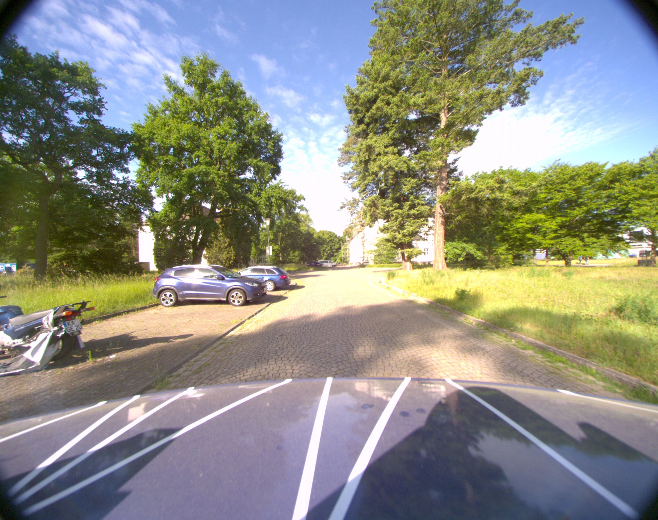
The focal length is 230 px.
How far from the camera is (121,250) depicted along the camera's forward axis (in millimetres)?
24662

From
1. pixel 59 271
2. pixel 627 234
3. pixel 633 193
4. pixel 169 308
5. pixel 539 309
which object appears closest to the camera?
pixel 539 309

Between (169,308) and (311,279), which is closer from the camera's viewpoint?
(169,308)

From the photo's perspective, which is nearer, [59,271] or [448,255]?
[448,255]

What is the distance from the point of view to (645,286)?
9675 mm

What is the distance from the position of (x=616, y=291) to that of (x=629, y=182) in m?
19.1

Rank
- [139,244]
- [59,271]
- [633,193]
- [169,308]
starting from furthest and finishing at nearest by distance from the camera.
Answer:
[139,244], [59,271], [633,193], [169,308]

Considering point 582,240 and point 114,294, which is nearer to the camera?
point 114,294

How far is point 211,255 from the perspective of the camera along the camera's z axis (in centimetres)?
4688

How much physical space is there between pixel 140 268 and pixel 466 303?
110 feet

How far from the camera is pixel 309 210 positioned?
216 ft

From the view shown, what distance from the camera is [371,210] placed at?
69.0 ft

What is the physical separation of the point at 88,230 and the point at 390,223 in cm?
3016

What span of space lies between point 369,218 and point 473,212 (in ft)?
27.9

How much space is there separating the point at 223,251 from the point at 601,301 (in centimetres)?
4883

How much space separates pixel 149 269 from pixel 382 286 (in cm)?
5407

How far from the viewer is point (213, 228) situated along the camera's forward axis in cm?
2505

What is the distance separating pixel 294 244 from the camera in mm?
62781

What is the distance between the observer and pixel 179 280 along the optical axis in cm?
895

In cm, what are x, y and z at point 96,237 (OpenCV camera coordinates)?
(-2261, -240, 2232)

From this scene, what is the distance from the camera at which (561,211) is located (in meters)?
24.6

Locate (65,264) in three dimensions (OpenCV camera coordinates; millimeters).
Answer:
(-28392, 215, 24758)

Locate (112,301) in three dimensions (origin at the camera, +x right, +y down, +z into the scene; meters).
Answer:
(-7.77, 1.39, 8.23)
